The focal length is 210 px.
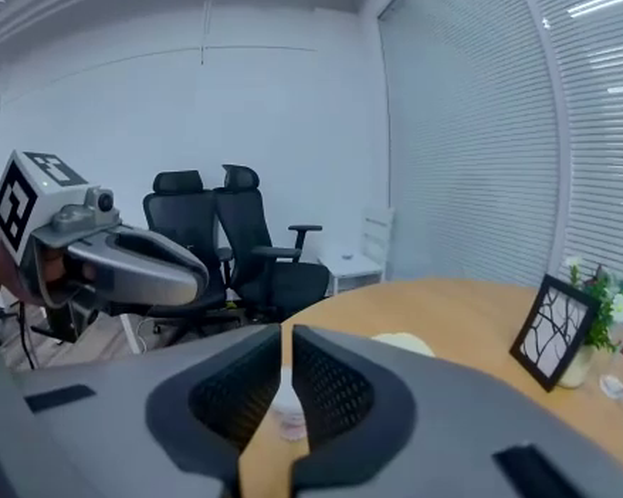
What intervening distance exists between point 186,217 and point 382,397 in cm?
153.6

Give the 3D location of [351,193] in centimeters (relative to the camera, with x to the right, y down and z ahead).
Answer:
(32.4, -44.0, 167.8)

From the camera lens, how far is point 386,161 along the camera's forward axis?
4.752 feet

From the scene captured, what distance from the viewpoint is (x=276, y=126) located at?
1.411 metres

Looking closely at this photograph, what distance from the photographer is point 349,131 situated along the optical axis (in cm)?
153.8

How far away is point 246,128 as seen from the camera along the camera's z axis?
136.5cm

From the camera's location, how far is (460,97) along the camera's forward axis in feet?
2.557

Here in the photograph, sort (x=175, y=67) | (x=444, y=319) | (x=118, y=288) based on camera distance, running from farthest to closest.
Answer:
(x=175, y=67)
(x=444, y=319)
(x=118, y=288)

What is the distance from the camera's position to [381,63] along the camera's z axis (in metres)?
1.239

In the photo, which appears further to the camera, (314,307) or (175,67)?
(175,67)

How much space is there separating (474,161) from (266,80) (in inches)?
58.29

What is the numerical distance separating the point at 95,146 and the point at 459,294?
2.331 meters

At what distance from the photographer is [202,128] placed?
1.286 meters

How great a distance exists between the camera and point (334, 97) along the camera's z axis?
1.443 meters

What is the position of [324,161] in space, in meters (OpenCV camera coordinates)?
(0.106, -0.671, 1.558)

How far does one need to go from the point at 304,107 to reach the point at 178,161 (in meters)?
1.038

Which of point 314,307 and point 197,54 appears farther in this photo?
point 197,54

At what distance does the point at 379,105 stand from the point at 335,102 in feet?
1.126

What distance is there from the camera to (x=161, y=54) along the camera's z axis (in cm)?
102.9

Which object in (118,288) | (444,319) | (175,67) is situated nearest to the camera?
(118,288)

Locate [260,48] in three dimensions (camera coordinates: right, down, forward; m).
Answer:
(-0.369, -1.548, 1.220)

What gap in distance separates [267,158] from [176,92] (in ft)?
2.897
